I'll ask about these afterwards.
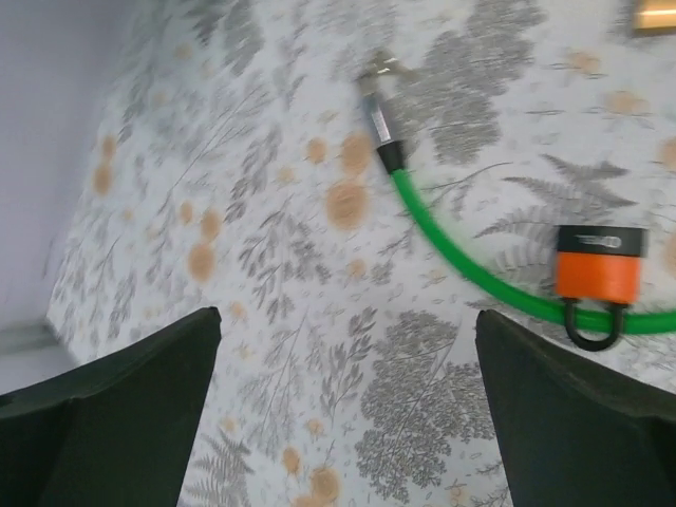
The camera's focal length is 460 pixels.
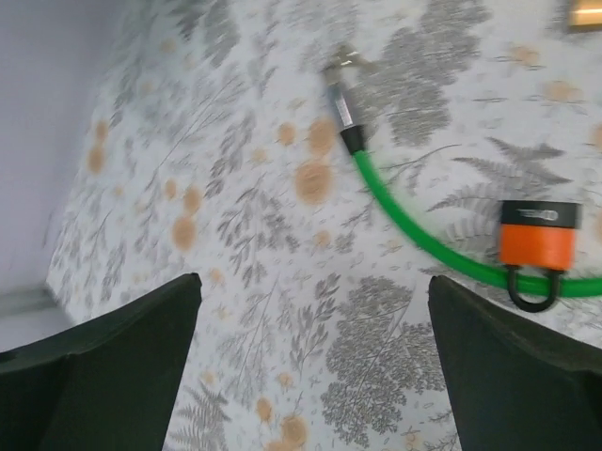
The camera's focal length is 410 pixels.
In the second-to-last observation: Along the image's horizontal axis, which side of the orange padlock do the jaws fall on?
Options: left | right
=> left
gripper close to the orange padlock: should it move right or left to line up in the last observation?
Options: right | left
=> right
